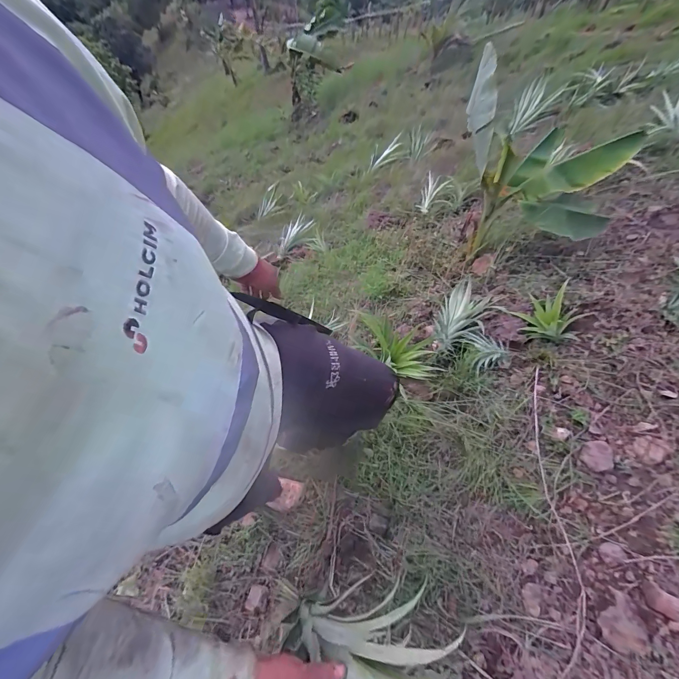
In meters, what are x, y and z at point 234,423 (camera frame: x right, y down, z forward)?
(-0.104, 0.083, 0.328)

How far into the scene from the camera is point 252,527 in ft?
3.735

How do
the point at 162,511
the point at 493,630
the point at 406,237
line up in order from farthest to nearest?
the point at 406,237
the point at 493,630
the point at 162,511

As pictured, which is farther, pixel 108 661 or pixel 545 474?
pixel 545 474

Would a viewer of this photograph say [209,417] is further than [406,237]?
No

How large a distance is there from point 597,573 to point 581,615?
0.106 meters

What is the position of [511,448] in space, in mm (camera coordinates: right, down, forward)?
(522, 331, 1007)

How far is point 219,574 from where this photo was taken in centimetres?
107.6

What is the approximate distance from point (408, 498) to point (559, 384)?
613 millimetres

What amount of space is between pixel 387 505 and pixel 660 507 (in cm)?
70.3

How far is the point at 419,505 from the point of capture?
100.6cm

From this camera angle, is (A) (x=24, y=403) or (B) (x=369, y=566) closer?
(A) (x=24, y=403)

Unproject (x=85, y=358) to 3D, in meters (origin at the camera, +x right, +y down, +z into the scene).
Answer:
(-0.138, 0.010, 0.180)

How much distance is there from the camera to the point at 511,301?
51.91 inches

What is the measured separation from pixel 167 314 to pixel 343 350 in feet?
1.661

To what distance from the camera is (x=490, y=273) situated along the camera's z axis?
1.451 metres

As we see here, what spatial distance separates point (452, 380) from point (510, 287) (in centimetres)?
51.8

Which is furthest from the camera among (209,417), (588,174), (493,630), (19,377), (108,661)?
(588,174)

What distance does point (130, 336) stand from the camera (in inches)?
8.09

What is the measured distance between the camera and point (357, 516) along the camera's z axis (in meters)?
1.064

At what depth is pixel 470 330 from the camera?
1272 millimetres

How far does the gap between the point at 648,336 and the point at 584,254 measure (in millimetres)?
429

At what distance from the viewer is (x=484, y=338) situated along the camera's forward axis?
1.236 m
